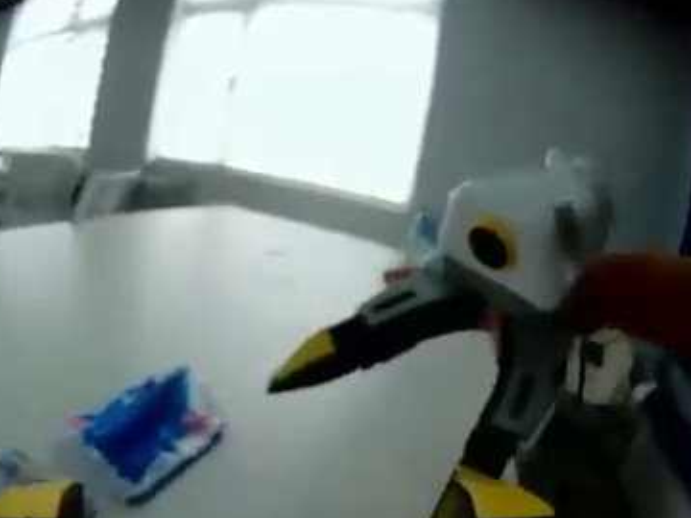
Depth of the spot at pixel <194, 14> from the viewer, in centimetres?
231.3
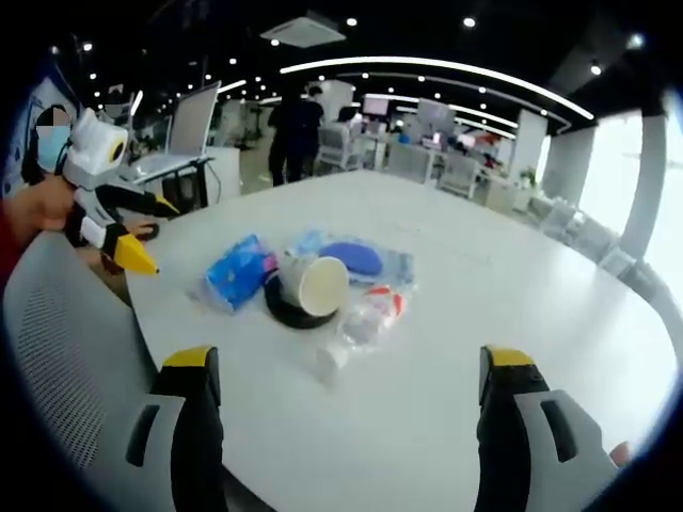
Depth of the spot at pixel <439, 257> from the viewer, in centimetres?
46.0
